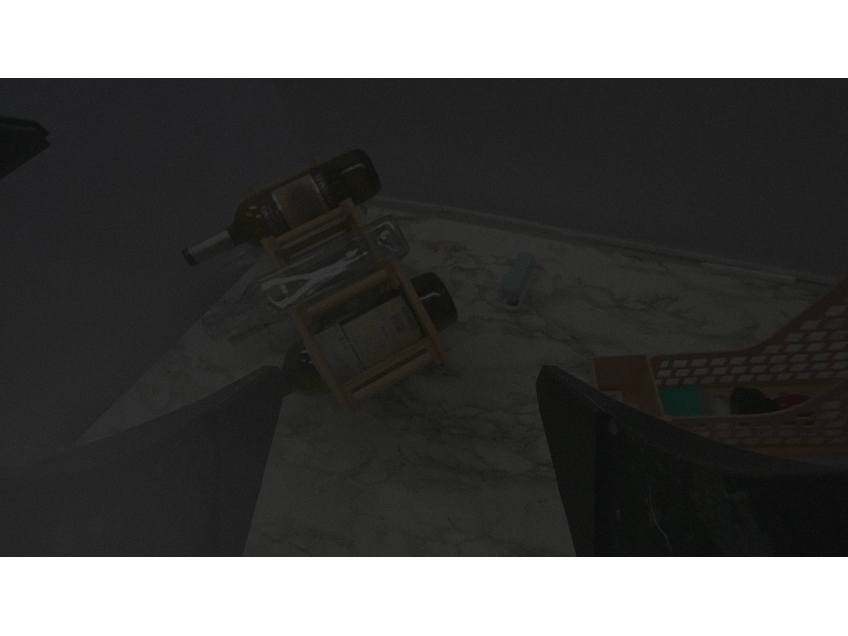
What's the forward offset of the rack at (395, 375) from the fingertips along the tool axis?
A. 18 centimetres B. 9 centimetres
A
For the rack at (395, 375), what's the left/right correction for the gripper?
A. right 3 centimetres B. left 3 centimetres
B
